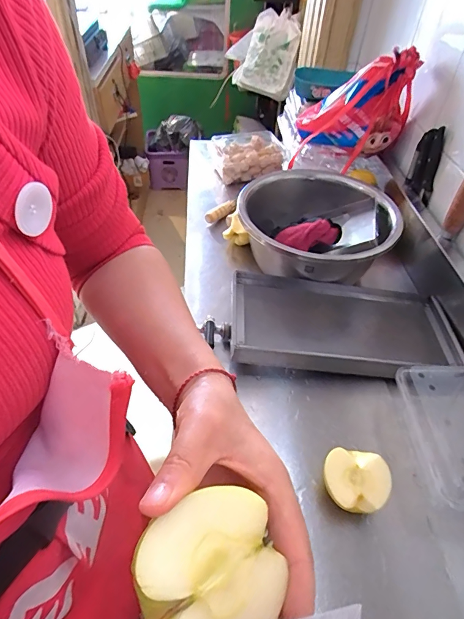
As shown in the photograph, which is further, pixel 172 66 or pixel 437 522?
pixel 172 66

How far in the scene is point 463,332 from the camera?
0.601 m

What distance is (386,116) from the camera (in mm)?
801

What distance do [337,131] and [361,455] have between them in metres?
0.682

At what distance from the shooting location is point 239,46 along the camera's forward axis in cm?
202.6

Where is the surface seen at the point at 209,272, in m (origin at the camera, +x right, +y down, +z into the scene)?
(-0.044, -0.071, 0.753)

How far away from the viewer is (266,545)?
7.18 inches

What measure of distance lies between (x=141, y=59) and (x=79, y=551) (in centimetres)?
267.0

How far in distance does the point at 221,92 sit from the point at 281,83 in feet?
2.258

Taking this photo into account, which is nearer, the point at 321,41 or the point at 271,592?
the point at 271,592

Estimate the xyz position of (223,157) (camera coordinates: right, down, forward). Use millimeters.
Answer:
(-21, -357, 928)

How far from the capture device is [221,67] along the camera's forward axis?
2.360 m

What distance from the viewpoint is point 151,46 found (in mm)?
2377

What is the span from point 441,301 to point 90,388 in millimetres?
614

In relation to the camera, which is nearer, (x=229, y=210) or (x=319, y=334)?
(x=319, y=334)

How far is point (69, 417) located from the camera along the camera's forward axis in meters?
0.227

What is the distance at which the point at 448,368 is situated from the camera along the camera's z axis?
1.717 feet

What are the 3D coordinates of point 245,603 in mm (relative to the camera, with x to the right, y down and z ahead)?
(6, 127, 170)

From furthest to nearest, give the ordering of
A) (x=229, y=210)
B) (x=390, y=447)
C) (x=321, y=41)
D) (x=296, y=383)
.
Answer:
(x=321, y=41) → (x=229, y=210) → (x=296, y=383) → (x=390, y=447)

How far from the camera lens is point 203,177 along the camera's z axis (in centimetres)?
104.5

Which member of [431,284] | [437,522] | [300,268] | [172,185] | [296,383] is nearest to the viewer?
[437,522]

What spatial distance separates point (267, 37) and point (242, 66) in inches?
7.58

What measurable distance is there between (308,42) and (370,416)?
45.06 inches
